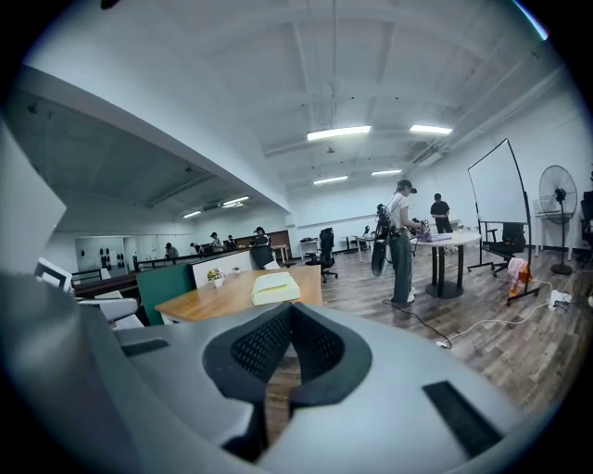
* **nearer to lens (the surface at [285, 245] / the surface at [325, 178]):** the surface at [325, 178]
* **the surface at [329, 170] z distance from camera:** 4.76 metres
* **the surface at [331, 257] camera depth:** 2.88 metres
